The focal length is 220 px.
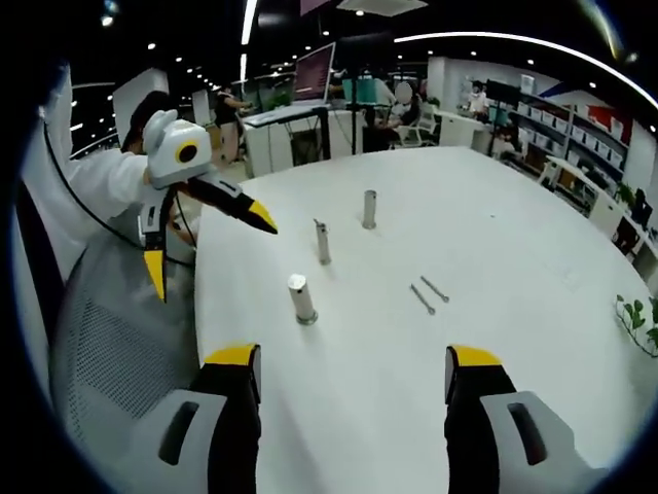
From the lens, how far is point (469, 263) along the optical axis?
0.982 ft

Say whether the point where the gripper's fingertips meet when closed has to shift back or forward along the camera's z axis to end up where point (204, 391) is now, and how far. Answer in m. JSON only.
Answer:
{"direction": "back", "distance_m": 0.069}

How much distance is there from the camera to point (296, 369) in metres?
0.196

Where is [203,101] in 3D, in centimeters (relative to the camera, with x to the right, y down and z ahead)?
(-321.9, -351.2, 339.0)

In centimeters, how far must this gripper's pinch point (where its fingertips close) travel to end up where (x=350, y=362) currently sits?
9.1

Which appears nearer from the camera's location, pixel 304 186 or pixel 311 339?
pixel 311 339

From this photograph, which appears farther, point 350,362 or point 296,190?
point 296,190

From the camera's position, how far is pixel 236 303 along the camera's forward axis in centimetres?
25.9

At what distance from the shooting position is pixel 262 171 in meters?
1.957

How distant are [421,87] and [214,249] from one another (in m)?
5.953

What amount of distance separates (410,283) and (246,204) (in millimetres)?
232

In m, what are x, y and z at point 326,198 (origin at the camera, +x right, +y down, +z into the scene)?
(-0.033, -0.117, 0.461)

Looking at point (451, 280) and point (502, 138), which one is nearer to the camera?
point (451, 280)

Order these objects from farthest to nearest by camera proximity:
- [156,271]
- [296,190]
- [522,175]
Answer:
1. [522,175]
2. [296,190]
3. [156,271]

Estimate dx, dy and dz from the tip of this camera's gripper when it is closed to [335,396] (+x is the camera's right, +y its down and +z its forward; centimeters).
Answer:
(-1.0, 7.4, 4.9)

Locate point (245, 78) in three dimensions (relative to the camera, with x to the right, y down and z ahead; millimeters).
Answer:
(-2241, -4038, 3505)

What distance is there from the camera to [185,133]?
0.153m

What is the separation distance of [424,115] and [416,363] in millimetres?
3535

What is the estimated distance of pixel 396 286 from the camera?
10.82 inches

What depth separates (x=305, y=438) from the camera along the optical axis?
141 mm

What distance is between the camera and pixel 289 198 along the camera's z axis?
46.9cm

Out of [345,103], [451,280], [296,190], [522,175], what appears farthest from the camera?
[345,103]

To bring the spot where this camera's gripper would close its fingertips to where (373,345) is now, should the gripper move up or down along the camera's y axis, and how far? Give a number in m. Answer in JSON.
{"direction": "down", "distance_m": 0.036}

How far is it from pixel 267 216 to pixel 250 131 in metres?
1.915

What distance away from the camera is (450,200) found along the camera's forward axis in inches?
17.76

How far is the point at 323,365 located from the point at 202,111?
19.026 ft

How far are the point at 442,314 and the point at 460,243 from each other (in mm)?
157
